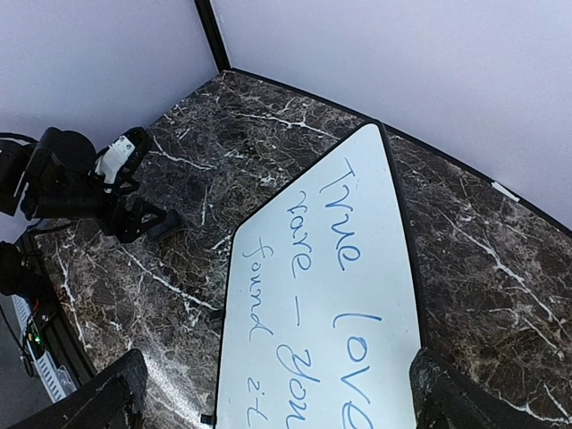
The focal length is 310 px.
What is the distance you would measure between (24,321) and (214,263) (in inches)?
18.26

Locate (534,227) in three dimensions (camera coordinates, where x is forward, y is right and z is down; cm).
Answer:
(41.4, 45.8, 2.2)

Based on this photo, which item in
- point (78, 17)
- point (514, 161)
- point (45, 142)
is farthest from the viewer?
point (78, 17)

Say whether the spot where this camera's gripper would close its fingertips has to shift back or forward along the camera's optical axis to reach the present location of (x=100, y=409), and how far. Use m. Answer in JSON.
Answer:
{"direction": "back", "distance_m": 0.031}

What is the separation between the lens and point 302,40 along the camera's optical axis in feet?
1.957

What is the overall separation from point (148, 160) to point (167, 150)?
50mm

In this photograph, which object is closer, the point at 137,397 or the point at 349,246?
the point at 137,397

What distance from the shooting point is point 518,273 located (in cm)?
38.2

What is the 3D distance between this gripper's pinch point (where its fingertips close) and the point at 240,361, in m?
0.270

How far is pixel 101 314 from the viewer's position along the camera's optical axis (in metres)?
0.464

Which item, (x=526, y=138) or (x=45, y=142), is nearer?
(x=45, y=142)

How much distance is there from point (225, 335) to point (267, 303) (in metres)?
0.103

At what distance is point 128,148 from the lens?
14.66 inches

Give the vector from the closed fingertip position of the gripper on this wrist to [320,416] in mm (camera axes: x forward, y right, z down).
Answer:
(113, 34, 109)

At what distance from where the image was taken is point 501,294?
0.373m

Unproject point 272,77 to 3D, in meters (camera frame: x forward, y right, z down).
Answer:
(0.761, -0.015, -0.367)

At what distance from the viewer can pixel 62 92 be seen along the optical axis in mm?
545

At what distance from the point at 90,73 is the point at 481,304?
0.903 metres

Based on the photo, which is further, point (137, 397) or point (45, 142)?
point (45, 142)

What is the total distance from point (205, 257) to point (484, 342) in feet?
1.501

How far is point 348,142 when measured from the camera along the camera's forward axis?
315mm

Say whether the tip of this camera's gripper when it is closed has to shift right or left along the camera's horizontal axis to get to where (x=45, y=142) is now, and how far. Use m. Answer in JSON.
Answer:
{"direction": "left", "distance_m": 0.245}

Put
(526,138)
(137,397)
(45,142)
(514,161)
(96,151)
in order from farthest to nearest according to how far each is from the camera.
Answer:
(96,151) → (514,161) → (526,138) → (45,142) → (137,397)

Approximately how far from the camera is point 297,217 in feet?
1.140

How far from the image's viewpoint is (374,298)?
0.215m

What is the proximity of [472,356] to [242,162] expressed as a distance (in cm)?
52.6

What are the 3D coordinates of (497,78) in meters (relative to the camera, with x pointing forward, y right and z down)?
(0.359, 0.342, -0.213)
